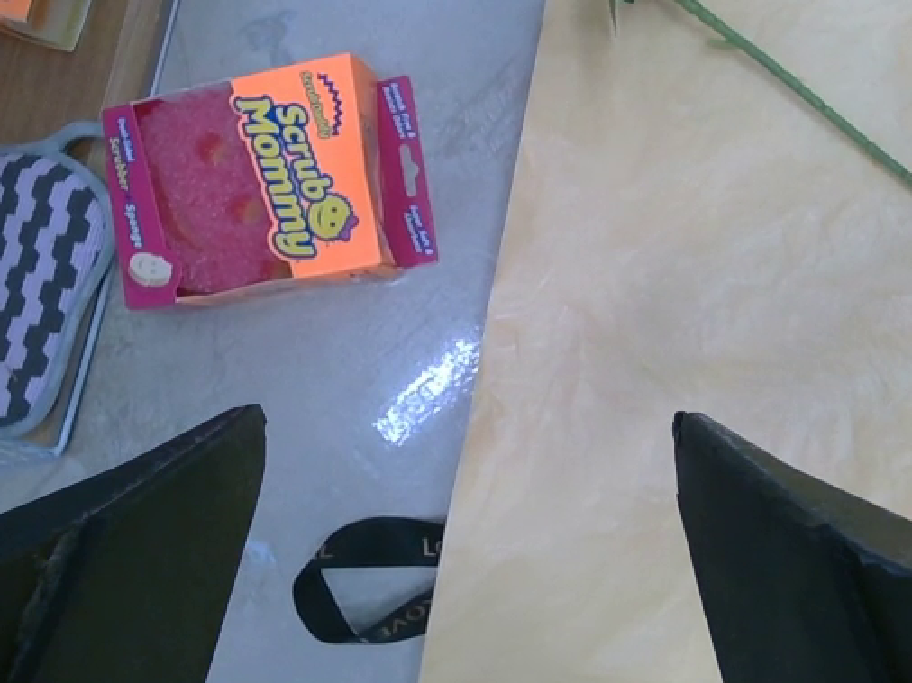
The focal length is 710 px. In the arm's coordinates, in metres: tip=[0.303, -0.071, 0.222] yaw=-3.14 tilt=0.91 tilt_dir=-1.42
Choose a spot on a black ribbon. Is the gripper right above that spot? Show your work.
Black ribbon: at (388, 541)
Going straight down, the gripper lands at: (559, 381)
Gap right in the image ≈ -0.088 m
Gap up in the image ≈ -0.084 m
Image right, in the arm's axes = (cos(yaw), sin(yaw)) = (cos(-3.14), sin(-3.14)) = (-1.000, -0.002)
Image up, in the arm's axes = (-sin(yaw), cos(yaw)) = (0.002, -1.000)
Move = gap right * image right + gap up * image up = -0.088 * (-1.000, -0.002) + (-0.084) * (0.002, -1.000) = (0.088, 0.084) m
Target = tip + move = (0.303, -0.071) + (0.088, 0.084) = (0.391, 0.013) m
Length of the move = sqrt(0.088^2 + 0.084^2) = 0.122 m
Lined up (within 0.02 m)? 0.122 >= 0.02, so no
